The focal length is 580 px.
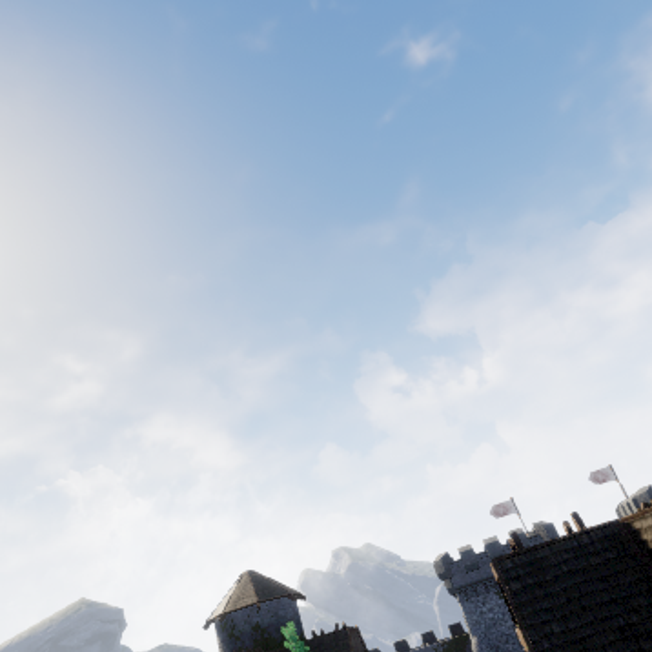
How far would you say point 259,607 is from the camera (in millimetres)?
36417

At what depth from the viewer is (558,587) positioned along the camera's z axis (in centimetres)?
1341

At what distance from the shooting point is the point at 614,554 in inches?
534

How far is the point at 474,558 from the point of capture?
2265 inches

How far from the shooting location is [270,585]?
127 feet

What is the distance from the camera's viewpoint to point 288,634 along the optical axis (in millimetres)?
27663
